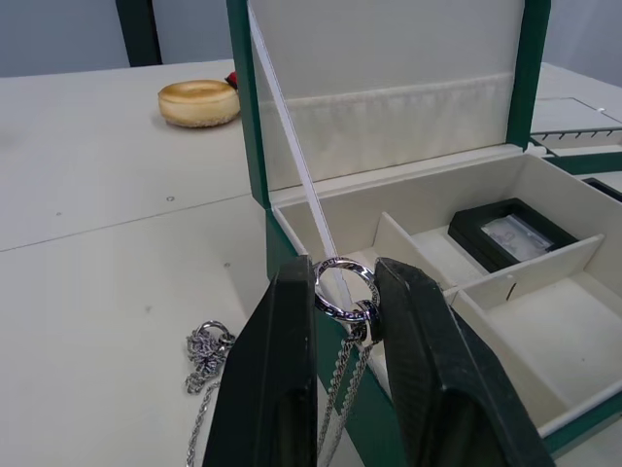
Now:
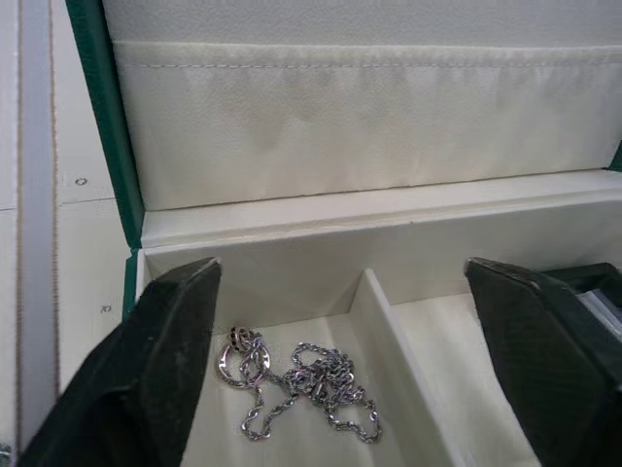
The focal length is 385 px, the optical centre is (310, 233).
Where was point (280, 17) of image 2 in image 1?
[327, 82]
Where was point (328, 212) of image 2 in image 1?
[358, 182]
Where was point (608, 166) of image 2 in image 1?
[505, 142]
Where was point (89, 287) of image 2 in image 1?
[207, 258]
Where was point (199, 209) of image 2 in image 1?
[289, 189]
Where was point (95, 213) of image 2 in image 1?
[188, 218]
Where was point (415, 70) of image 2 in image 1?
[392, 100]
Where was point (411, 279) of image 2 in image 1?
[407, 218]
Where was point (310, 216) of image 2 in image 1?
[349, 185]
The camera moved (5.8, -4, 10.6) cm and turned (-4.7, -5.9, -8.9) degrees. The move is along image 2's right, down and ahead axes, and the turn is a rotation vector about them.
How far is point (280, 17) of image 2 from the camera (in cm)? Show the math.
In image 1: (327, 82)
Lens distortion: small
With the camera's turn undone = (327, 82) rotated by (4.7, 5.9, 8.9) degrees = (395, 50)
Shift in x = 395 - 280 = 115 px
Pixels from centre = 395 - 310 = 85 px
Depth = (focal length * move right - pixels from centre * move ahead) / shift = (385 * 5.8 - 85 * 10.6) / 115 = (2233 - 901) / 115 = 1332 / 115 = 11.6 cm
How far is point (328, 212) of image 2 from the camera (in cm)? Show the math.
In image 1: (358, 182)
Lens distortion: small
With the camera's turn undone = (358, 182) rotated by (4.7, 5.9, 8.9) degrees = (410, 160)
Shift in x = 410 - 328 = 82 px
Pixels from centre = 410 - 310 = 100 px
Depth = (focal length * move right - pixels from centre * move ahead) / shift = (385 * 5.8 - 100 * 10.6) / 82 = (2233 - 1060) / 82 = 1173 / 82 = 14.3 cm
